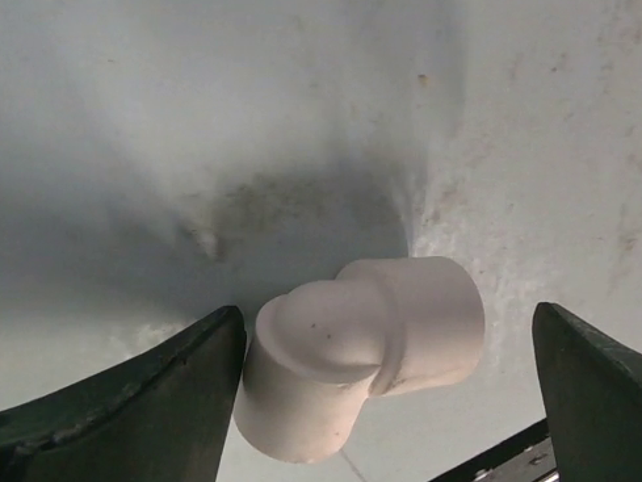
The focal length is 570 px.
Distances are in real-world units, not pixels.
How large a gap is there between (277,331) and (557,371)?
64mm

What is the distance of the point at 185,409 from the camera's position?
0.114 m

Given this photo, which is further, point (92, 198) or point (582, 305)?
point (582, 305)

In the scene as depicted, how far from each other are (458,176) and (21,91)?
11.0 centimetres

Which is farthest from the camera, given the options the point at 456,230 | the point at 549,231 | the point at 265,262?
the point at 549,231

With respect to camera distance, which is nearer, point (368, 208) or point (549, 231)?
point (368, 208)

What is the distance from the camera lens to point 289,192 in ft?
0.469

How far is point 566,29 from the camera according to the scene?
0.154 meters

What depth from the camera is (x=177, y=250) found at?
13.8 centimetres

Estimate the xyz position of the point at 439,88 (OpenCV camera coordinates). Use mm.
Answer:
(31, -40, 146)

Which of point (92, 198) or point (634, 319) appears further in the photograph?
point (634, 319)

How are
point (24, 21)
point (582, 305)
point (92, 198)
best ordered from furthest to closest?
1. point (582, 305)
2. point (92, 198)
3. point (24, 21)

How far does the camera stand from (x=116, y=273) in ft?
0.441

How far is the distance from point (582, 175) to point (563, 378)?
0.100 metres

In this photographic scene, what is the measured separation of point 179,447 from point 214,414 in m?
0.021

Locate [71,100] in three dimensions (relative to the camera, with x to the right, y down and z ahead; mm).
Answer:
(-46, -26, 112)

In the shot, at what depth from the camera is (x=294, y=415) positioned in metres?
0.135

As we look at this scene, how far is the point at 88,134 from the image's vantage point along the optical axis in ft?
0.383

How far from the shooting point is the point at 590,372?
0.331 ft

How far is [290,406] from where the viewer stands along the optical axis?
13.4cm

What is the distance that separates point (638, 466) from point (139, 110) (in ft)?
0.363

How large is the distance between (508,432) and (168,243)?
0.206 metres

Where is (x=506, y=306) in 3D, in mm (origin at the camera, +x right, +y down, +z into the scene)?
(72, 25, 211)
